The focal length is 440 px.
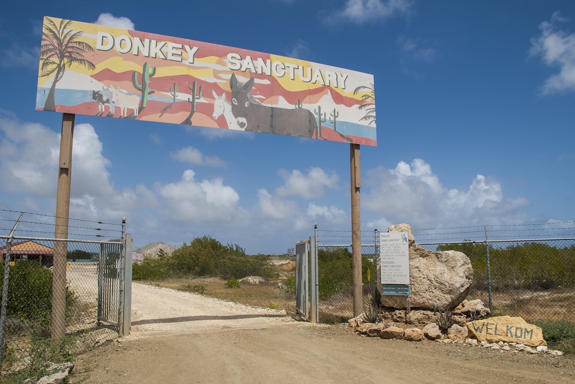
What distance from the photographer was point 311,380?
7.03m

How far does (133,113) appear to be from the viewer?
451 inches

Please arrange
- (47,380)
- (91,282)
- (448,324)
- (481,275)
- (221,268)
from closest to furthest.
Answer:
(47,380), (448,324), (481,275), (91,282), (221,268)

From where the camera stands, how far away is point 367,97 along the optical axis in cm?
1446

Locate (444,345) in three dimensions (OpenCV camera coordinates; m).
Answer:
(3.42, 3.35, 9.69)

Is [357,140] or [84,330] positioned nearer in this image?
[84,330]

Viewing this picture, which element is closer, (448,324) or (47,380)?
(47,380)

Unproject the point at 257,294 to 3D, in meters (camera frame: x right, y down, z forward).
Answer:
(-1.55, 5.25, 22.69)

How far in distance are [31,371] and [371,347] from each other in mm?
6397

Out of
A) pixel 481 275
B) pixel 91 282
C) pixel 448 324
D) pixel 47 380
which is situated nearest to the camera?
pixel 47 380

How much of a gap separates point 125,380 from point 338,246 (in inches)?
278

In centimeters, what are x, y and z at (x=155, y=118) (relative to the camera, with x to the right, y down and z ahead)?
(-346, -194, 1163)

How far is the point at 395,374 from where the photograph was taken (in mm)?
7379

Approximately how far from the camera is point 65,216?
10.1m

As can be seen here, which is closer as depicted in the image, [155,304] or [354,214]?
[354,214]

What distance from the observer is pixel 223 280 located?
116ft

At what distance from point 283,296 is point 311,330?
10.0m

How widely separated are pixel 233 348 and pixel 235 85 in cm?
725

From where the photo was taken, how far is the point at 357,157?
13.8 metres

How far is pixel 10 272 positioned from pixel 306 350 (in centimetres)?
698

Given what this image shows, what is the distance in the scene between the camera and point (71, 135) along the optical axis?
1056 centimetres

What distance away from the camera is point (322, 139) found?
44.5ft

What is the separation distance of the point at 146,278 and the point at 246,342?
28.7 m
